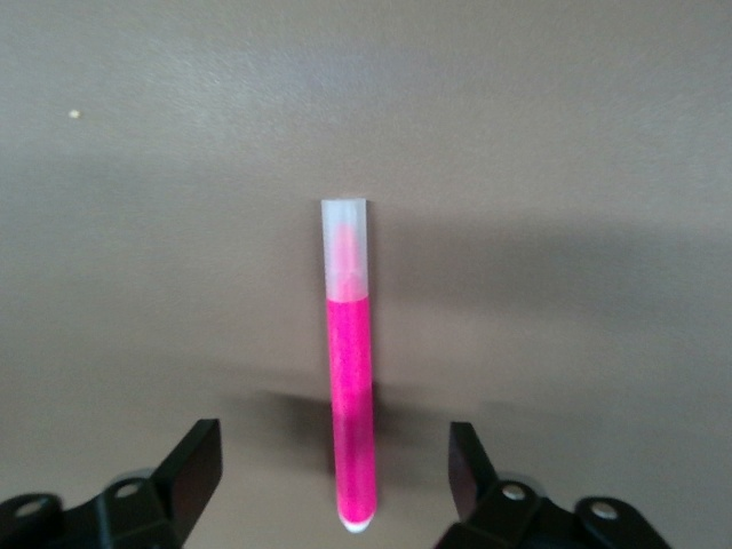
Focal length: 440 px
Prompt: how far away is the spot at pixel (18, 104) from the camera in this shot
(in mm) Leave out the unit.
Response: 161

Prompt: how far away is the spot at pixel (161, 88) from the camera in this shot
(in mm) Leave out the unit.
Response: 155

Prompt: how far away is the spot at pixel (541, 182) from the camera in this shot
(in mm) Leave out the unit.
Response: 151

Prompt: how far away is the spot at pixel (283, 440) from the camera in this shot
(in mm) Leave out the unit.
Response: 183

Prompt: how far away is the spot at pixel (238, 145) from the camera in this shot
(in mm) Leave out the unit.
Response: 157

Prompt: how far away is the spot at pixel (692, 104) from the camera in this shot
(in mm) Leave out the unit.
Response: 141

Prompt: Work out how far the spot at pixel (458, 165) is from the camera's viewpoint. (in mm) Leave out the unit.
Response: 152

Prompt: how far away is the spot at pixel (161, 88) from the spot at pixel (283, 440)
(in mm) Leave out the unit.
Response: 142

